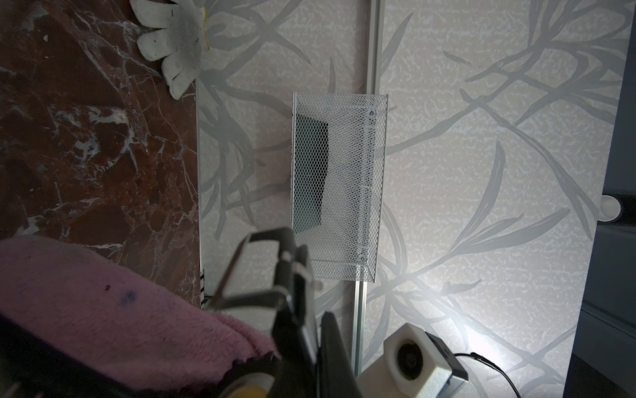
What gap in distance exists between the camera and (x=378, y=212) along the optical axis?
1.424 feet

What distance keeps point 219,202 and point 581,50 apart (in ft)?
2.957

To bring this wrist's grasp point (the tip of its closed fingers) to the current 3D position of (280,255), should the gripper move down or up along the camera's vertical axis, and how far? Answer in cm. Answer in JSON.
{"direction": "up", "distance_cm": 3.8}

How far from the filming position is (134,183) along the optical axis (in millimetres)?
306

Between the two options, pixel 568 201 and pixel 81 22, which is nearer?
pixel 81 22

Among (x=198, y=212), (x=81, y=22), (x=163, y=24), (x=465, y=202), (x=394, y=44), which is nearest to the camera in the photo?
(x=81, y=22)

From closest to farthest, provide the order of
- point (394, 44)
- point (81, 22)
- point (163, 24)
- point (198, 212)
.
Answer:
point (81, 22), point (163, 24), point (198, 212), point (394, 44)

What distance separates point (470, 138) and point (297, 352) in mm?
624

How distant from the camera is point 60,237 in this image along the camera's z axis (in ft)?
0.722

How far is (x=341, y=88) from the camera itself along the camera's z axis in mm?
524

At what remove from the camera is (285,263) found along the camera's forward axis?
53 mm

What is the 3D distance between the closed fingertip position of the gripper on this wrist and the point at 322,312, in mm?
546

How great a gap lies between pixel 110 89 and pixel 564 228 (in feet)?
3.034

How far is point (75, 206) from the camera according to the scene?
0.761 feet

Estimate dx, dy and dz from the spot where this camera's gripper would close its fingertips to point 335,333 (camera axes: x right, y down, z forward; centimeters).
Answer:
(0.7, -0.5, -1.5)

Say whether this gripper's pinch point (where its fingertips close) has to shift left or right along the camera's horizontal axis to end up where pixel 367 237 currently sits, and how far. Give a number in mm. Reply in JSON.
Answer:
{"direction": "right", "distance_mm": 115}

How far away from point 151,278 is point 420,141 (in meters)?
0.592

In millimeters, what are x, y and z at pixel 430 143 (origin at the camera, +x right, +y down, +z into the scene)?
(273, -123, 536)

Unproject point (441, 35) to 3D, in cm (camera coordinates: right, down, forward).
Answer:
(28.3, -34.5, 50.6)

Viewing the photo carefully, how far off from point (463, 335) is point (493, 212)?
31.3 centimetres

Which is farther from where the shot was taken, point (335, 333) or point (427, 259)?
point (427, 259)

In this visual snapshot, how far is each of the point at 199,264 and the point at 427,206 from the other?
0.550 meters

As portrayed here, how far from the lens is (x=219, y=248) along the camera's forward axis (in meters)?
0.575

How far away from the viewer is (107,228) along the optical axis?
26.9 cm

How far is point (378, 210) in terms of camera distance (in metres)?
0.434

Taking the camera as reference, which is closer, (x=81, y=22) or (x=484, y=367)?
(x=81, y=22)

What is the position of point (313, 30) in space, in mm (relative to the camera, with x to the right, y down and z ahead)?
(-8, -360, 510)
